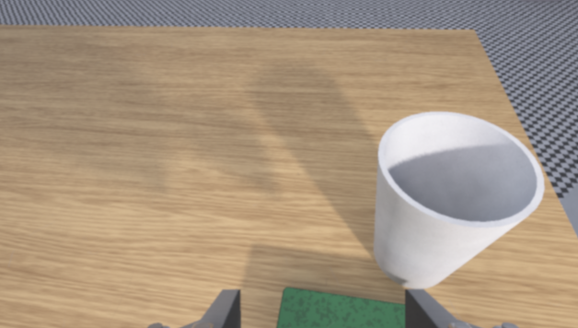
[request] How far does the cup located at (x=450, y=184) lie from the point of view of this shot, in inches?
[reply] Around 8.5 in.
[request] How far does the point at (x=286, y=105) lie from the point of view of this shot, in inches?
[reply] Around 14.8 in.
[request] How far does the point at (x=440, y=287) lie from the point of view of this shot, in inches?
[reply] Around 8.9 in.
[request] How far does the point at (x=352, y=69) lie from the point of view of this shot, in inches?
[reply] Around 16.4 in.
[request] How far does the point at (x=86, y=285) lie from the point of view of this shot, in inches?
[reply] Around 9.6 in.
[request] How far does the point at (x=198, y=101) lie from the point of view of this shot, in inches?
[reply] Around 15.4 in.
